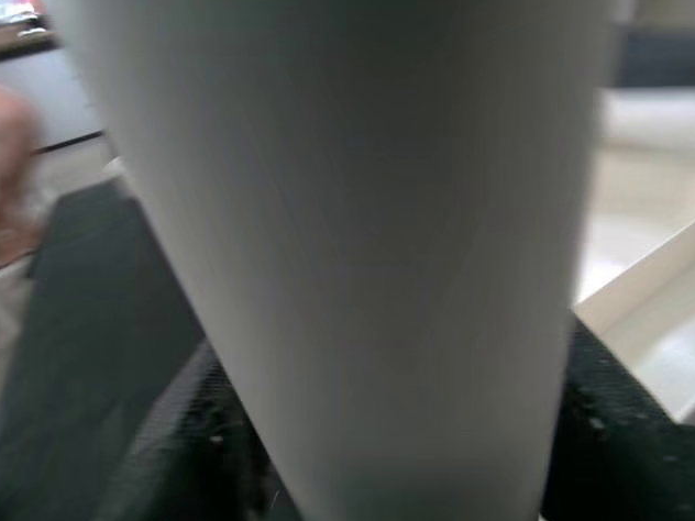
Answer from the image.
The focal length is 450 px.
Measured from the camera, the farther of pixel column 52, row 436 and pixel column 283, row 51 is pixel column 52, row 436.
The depth of pixel column 306, row 491 is 0.064 m.
The direct distance between pixel column 526, row 312 and pixel column 283, row 51 works out to 0.038 m.
The distance from the camera to pixel column 361, row 195 is 0.041 m.
The distance from the camera to pixel column 510, row 305 is 0.050 m.
From the lens, pixel column 537, row 489 is about 0.064 m away.
The z-distance from the camera to pixel column 526, row 312 is 0.051 m.
